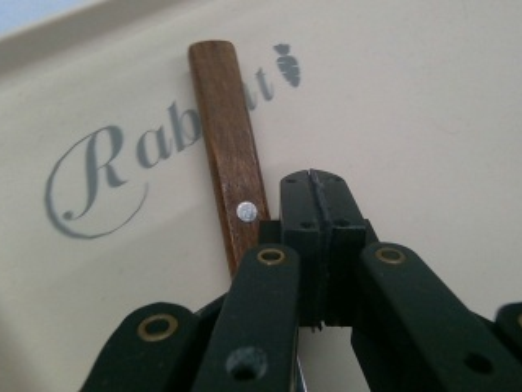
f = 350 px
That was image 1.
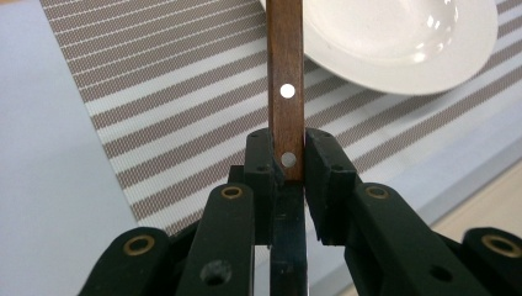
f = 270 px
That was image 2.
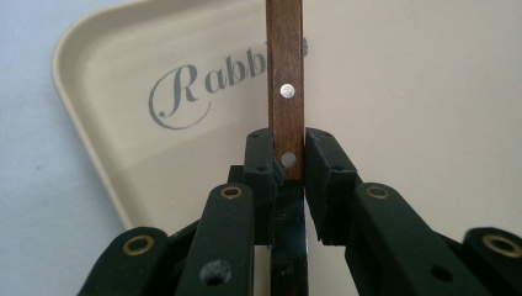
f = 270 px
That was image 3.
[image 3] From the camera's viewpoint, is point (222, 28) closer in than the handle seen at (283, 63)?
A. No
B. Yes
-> A. No
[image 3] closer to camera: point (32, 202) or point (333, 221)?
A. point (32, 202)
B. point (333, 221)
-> B. point (333, 221)
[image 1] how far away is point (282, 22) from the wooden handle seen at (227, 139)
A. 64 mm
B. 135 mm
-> A. 64 mm
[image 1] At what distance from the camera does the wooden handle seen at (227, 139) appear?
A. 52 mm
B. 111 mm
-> B. 111 mm
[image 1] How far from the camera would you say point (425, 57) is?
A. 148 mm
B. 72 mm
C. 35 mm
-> A. 148 mm
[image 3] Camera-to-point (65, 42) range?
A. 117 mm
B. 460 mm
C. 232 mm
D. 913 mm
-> A. 117 mm
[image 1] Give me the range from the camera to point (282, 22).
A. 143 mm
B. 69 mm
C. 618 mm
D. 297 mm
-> A. 143 mm
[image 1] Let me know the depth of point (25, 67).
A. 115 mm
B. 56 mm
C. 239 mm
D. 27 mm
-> A. 115 mm
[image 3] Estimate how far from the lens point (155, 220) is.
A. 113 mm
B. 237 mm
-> A. 113 mm
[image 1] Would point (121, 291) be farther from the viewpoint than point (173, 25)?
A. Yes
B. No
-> B. No
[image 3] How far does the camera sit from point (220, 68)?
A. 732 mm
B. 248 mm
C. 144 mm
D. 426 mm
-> C. 144 mm
